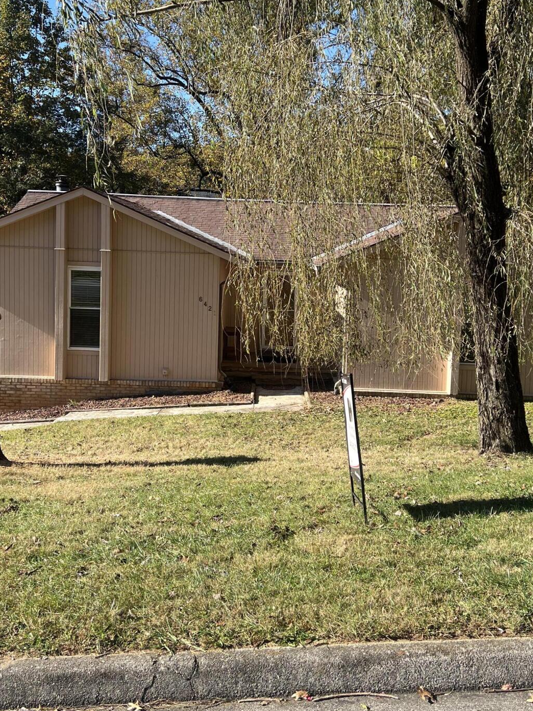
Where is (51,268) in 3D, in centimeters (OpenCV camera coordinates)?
(-464, -189, 1597)

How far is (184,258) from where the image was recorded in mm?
15868

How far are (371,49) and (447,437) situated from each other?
231 inches

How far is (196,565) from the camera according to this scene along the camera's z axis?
4.73 metres

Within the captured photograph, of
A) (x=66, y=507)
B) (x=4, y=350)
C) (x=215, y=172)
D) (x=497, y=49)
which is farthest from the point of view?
(x=215, y=172)

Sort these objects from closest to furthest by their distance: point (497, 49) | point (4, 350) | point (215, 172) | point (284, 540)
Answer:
point (284, 540), point (497, 49), point (4, 350), point (215, 172)

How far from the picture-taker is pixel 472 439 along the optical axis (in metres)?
10.7

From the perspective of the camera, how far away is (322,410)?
45.0ft

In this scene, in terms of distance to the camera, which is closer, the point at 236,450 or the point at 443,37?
the point at 443,37

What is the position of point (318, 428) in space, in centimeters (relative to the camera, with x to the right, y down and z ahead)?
(86, 119, 1212)

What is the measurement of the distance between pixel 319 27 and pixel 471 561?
5.43 meters

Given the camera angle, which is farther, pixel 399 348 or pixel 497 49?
pixel 399 348

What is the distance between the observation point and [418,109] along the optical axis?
7.30m

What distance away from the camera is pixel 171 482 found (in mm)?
7665

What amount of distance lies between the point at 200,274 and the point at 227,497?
976 cm

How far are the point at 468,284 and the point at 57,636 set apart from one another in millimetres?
6410

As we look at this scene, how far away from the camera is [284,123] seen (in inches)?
288

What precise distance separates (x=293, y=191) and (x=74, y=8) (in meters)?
2.68

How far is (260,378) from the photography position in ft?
59.8

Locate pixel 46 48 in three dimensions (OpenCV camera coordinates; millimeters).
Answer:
(-8217, -11499, 27160)

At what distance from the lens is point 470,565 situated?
464 cm

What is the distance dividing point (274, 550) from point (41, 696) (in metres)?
1.95

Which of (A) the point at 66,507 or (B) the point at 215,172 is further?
(B) the point at 215,172
